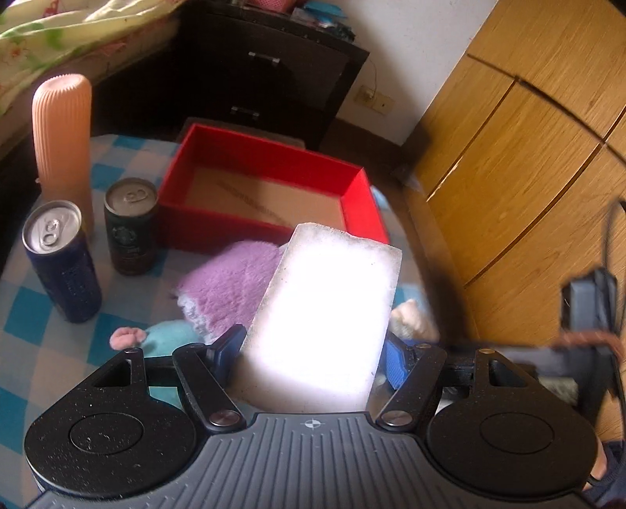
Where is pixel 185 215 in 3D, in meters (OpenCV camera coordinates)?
(-0.126, -0.049, 0.269)

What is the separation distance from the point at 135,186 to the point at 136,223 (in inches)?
1.60

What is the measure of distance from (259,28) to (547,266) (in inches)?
36.24

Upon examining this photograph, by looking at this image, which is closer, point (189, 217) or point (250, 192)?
point (189, 217)

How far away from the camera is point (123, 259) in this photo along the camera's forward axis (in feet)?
0.78

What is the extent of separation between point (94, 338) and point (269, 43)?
2.564 ft

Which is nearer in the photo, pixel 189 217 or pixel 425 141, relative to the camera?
pixel 189 217

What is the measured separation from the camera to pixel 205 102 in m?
0.75

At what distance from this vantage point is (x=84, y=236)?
0.533 feet

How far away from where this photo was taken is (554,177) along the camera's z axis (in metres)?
0.50

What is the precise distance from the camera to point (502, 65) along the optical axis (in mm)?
658

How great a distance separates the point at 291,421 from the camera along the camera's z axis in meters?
0.06

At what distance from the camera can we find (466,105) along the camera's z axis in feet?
2.76

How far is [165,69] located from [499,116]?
100.2 centimetres

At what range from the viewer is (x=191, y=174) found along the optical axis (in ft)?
1.24

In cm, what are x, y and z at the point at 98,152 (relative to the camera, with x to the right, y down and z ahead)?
(-32.8, -17.3, 33.4)

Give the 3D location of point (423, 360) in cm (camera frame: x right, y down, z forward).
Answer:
(3.6, 3.1, 8.7)

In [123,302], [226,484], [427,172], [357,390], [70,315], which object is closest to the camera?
[226,484]

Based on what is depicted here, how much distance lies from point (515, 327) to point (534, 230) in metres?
0.23

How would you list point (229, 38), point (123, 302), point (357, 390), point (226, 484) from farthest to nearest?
1. point (229, 38)
2. point (123, 302)
3. point (357, 390)
4. point (226, 484)

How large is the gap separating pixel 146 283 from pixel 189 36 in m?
0.74

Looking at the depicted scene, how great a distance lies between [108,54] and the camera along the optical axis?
0.31 meters

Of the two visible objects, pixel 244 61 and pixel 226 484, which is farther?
pixel 244 61
